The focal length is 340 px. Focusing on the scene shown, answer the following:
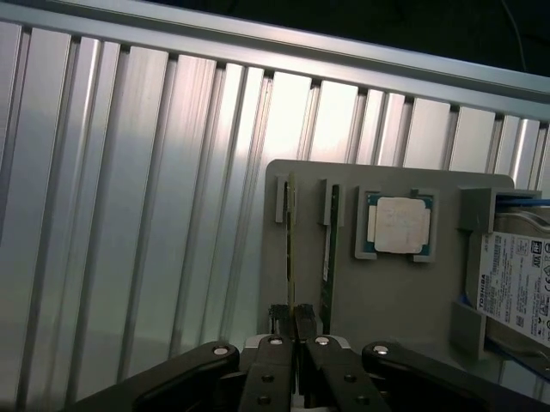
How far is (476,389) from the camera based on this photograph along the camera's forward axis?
81mm

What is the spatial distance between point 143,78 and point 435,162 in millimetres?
253

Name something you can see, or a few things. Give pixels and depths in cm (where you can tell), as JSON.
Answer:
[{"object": "ram", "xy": [290, 248]}, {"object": "hard drive", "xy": [515, 291], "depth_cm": 21.8}, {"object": "square silver chip", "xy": [400, 225], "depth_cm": 26.3}, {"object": "flat grey plastic tray", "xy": [386, 309], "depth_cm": 27.7}]

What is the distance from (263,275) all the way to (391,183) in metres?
0.13

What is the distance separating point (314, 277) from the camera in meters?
0.27

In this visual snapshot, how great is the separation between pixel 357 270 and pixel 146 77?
0.772 feet

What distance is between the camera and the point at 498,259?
236mm

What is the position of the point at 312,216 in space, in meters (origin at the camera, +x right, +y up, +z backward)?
(0.031, -0.005, -0.274)

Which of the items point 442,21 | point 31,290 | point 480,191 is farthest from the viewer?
point 442,21

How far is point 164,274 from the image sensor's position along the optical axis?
0.28 m

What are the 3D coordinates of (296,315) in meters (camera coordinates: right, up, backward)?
(0.009, -0.043, -0.138)

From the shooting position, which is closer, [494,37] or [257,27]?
[257,27]

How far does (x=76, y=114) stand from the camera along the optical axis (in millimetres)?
276

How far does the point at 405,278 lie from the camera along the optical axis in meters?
0.28

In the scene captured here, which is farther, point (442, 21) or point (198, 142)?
point (442, 21)

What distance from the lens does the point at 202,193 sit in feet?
0.92

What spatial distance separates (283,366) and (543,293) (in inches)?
7.44

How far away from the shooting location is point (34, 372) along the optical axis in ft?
0.91
